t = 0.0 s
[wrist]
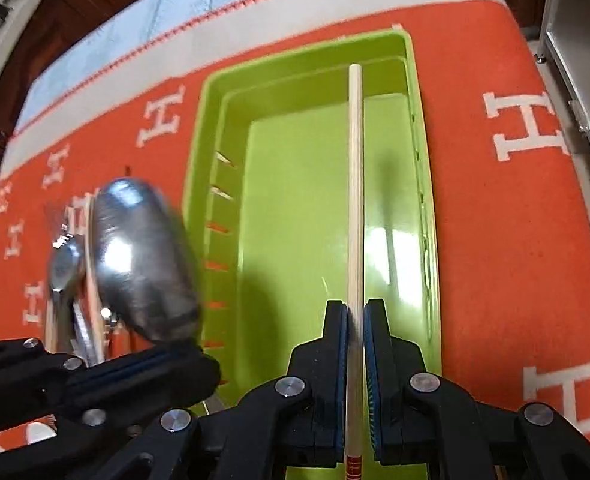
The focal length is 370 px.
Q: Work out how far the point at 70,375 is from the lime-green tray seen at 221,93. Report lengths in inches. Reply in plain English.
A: A string stretched from the point at 70,375 to the lime-green tray seen at 221,93 would measure 7 inches.
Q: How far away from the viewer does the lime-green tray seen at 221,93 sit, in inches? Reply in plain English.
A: Along the camera's viewing axis, the lime-green tray seen at 221,93 is 8 inches out.
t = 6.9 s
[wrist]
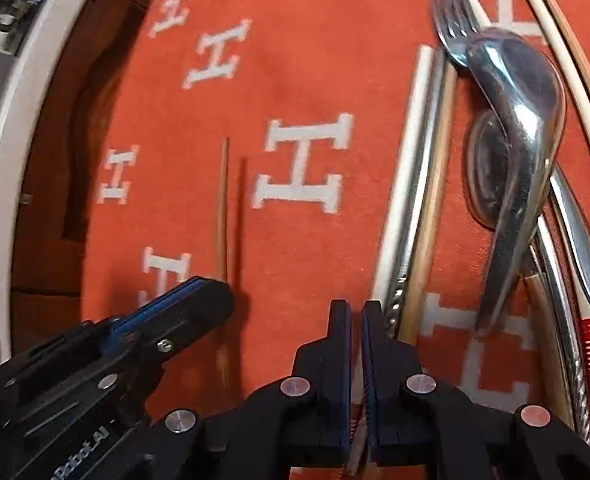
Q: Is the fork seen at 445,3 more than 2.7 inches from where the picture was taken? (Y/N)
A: Y
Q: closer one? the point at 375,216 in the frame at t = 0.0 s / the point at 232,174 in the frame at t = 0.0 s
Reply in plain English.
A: Looking at the point at 375,216 in the frame at t = 0.0 s and the point at 232,174 in the frame at t = 0.0 s, the camera sits closer to the point at 375,216 in the frame at t = 0.0 s.
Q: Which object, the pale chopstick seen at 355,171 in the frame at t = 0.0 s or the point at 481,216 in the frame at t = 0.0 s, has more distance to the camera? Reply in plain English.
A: Between the pale chopstick seen at 355,171 in the frame at t = 0.0 s and the point at 481,216 in the frame at t = 0.0 s, the object deeper in the scene is the point at 481,216 in the frame at t = 0.0 s.
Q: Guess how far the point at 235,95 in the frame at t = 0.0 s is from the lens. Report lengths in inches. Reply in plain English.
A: The z-distance from the camera to the point at 235,95 in the frame at t = 0.0 s is 8 inches.
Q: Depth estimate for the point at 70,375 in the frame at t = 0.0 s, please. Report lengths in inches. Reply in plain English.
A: Looking through the camera, the point at 70,375 in the frame at t = 0.0 s is about 4 inches away.
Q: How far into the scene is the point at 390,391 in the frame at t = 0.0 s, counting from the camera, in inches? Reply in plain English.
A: Measured from the camera, the point at 390,391 in the frame at t = 0.0 s is 3 inches away.
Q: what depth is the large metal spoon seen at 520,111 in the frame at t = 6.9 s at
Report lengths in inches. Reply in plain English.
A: The distance from the camera to the large metal spoon seen at 520,111 in the frame at t = 6.9 s is 4 inches.
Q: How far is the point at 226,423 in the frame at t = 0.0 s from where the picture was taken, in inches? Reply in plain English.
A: The distance between the camera and the point at 226,423 in the frame at t = 0.0 s comes out to 3 inches.
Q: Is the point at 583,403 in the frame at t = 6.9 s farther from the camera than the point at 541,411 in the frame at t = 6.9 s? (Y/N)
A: Y
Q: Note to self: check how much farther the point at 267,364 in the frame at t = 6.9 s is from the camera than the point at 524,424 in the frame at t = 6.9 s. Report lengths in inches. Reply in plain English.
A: How much farther the point at 267,364 in the frame at t = 6.9 s is than the point at 524,424 in the frame at t = 6.9 s from the camera: 4 inches.
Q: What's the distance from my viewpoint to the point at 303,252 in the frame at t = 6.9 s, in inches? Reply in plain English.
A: Seen from the camera, the point at 303,252 in the frame at t = 6.9 s lies at a depth of 6 inches.
